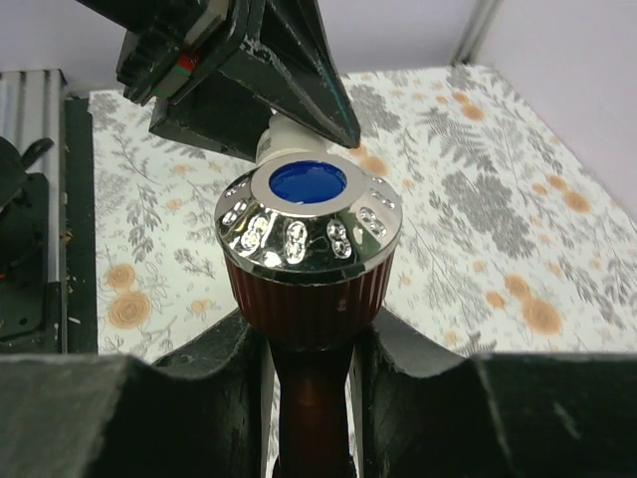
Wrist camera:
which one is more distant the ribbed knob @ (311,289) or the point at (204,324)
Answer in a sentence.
Between the ribbed knob @ (311,289) and the point at (204,324), the object deeper in the scene is the point at (204,324).
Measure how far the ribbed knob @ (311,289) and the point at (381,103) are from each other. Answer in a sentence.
The distance separating the ribbed knob @ (311,289) and the point at (381,103) is roughly 613 millimetres.
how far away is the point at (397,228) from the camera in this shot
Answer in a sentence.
The estimated depth of the point at (397,228) from the camera is 80 millimetres.
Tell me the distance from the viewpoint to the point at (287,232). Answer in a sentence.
In this image, the depth of the point at (287,232) is roughly 73 millimetres.
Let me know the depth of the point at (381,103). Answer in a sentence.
Relative to the camera, the point at (381,103) sits at a depth of 630 millimetres.
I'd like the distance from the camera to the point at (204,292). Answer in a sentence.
The range from the camera to the point at (204,292) is 407 millimetres.
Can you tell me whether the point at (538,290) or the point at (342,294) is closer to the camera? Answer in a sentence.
Of the point at (538,290) and the point at (342,294), the lower depth value goes to the point at (342,294).
